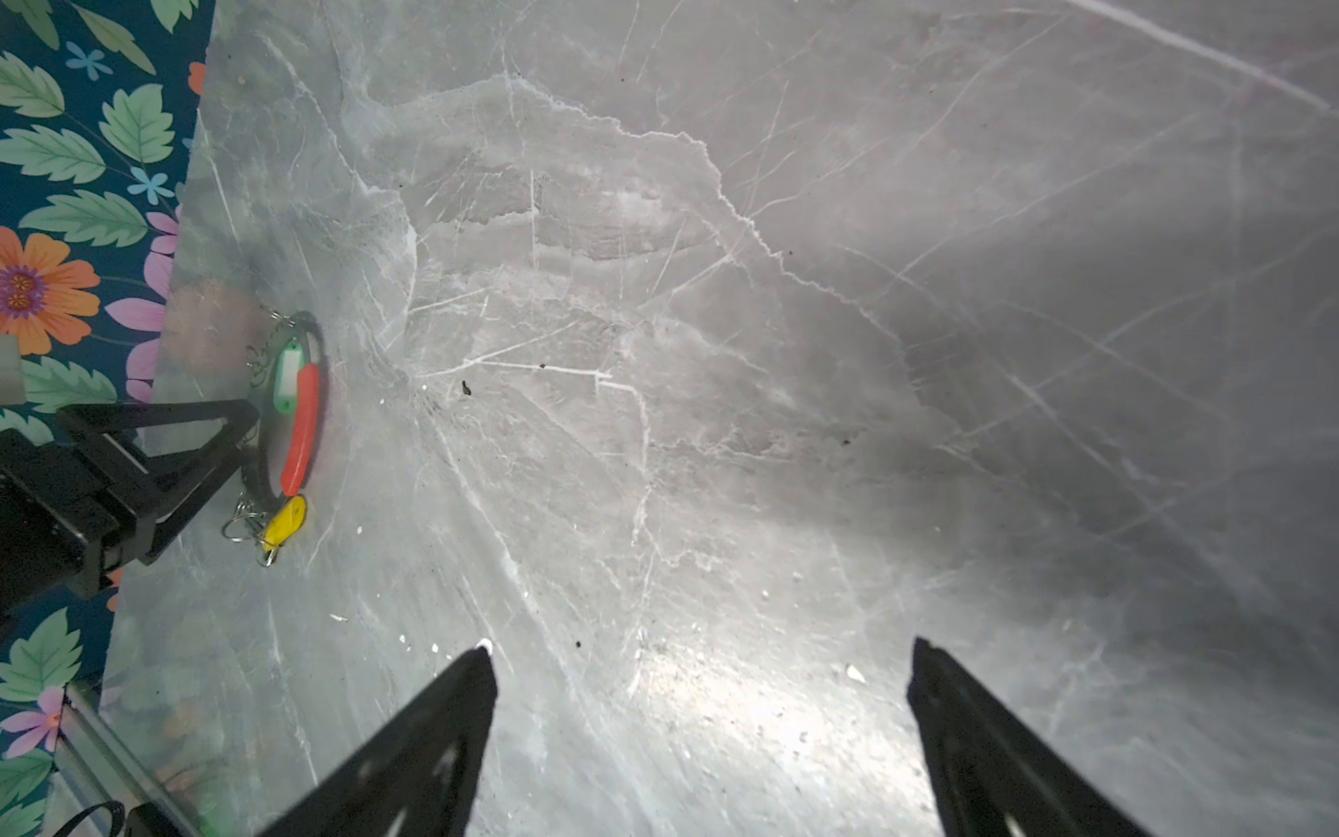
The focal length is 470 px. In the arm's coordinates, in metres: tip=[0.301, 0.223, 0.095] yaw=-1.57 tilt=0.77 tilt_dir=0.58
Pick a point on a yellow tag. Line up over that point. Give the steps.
Yellow tag: pixel (290, 518)
Going straight down, the gripper lands at: (805, 590)
Error right in the image ≈ -0.346 m
Error up in the image ≈ 0.014 m
Image right, in the arm's axes = (cos(yaw), sin(yaw)) = (cos(-1.57), sin(-1.57)) = (0.001, -1.000)
Image up, in the arm's axes = (-sin(yaw), cos(yaw)) = (1.000, 0.001)
Move = error right · image right + error up · image up = -0.346 · (0.001, -1.000) + 0.014 · (1.000, 0.001) = (0.014, 0.346) m
Target = tip + move = (0.301, 0.223) + (0.014, 0.346) = (0.315, 0.569) m
Distance to move = √(0.014² + 0.346²) = 0.346 m
Lined up already (within 0.02 m)? 0.346 ≥ 0.02, so no
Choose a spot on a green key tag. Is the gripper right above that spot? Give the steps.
Green key tag: pixel (290, 361)
Going straight down, the gripper lands at: (805, 590)
Error right in the image ≈ -0.365 m
Error up in the image ≈ 0.117 m
Image right, in the arm's axes = (cos(yaw), sin(yaw)) = (cos(-1.57), sin(-1.57)) = (0.001, -1.000)
Image up, in the arm's axes = (-sin(yaw), cos(yaw)) = (1.000, 0.001)
Move = error right · image right + error up · image up = -0.365 · (0.001, -1.000) + 0.117 · (1.000, 0.001) = (0.117, 0.365) m
Target = tip + move = (0.301, 0.223) + (0.117, 0.365) = (0.418, 0.588) m
Distance to move = √(0.117² + 0.365²) = 0.383 m
Lined up (within 0.02 m)? 0.383 ≥ 0.02, so no
